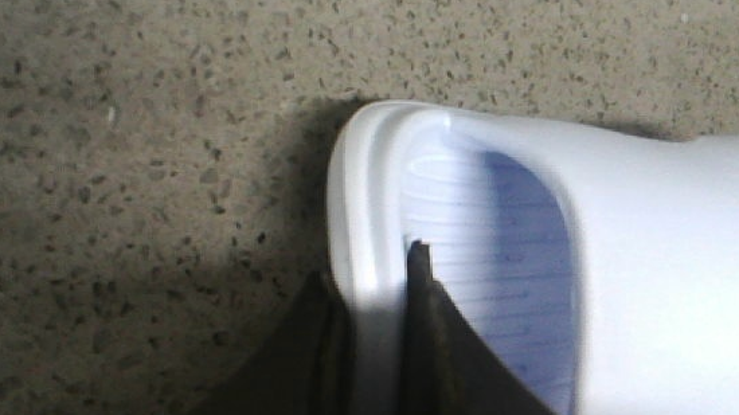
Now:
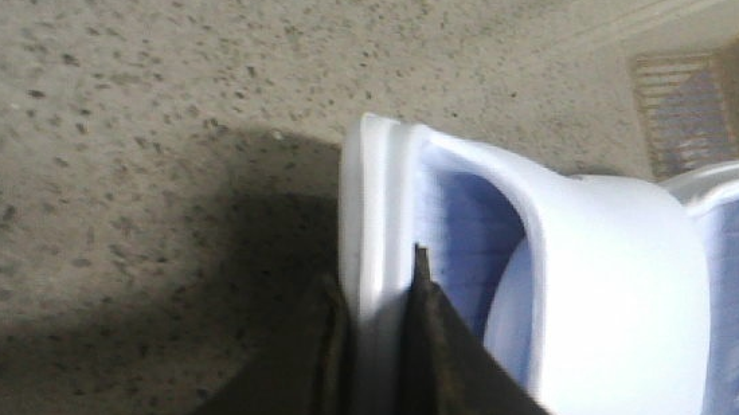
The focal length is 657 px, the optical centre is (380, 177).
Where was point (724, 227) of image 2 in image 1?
out of view
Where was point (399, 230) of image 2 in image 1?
moved
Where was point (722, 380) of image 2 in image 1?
out of view
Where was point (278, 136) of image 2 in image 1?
hidden
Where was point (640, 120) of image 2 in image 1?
out of view
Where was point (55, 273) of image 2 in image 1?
out of view
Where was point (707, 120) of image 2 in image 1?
out of view
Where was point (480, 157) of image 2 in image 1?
moved
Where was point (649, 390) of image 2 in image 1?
out of view
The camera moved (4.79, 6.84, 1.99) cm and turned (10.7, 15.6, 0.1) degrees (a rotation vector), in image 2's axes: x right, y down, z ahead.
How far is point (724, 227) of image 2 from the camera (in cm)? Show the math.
Same point in image 1: out of view, so can't triangulate
Estimated depth: about 30.3 cm
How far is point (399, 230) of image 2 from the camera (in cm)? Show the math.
Same point in image 1: it moved, so can't triangulate
Estimated depth: about 12.3 cm
